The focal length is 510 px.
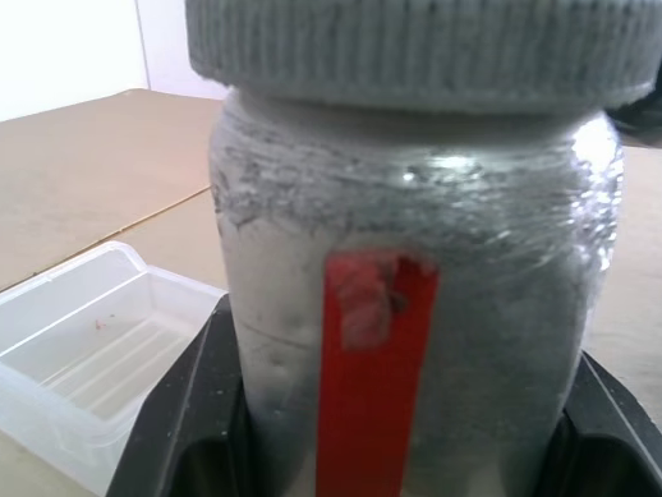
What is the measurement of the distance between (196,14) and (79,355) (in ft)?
0.71

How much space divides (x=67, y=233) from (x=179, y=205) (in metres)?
0.09

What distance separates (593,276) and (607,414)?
0.73 inches

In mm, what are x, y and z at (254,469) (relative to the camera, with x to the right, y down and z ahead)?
(-10, 29, 65)

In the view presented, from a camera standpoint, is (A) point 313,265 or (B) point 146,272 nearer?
(A) point 313,265

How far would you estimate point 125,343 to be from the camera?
0.24m

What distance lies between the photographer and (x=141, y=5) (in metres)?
0.84

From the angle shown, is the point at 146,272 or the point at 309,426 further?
the point at 146,272

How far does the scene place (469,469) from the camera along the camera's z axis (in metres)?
0.06

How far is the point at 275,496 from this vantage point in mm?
65

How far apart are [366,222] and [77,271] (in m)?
0.21

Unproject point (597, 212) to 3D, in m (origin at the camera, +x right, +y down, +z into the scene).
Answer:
(0.031, -0.004, 0.059)

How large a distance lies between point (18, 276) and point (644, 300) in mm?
366

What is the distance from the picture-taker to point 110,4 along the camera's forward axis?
0.79 meters

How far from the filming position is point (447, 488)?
0.194 ft

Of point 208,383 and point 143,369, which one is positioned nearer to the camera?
point 208,383

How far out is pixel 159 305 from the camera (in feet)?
0.85

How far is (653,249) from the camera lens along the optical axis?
336 millimetres

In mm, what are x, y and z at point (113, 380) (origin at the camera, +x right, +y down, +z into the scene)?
(-97, 59, 221)

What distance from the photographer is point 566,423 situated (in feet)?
0.20
